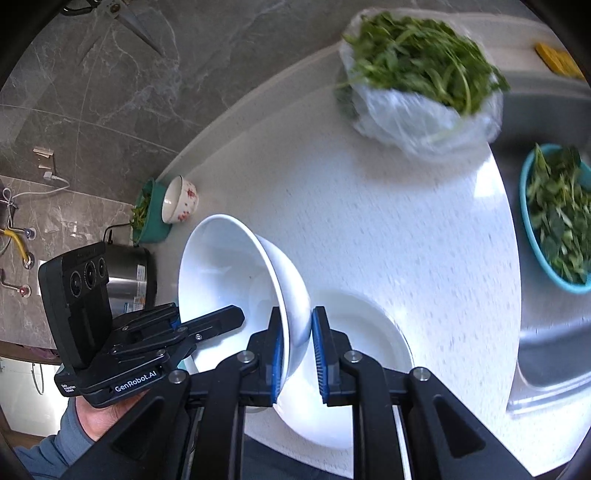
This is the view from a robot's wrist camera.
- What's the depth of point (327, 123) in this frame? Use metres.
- Roughly 0.285 m.
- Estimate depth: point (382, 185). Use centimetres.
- 22.9 cm, roughly.
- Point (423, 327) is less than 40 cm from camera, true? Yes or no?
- yes
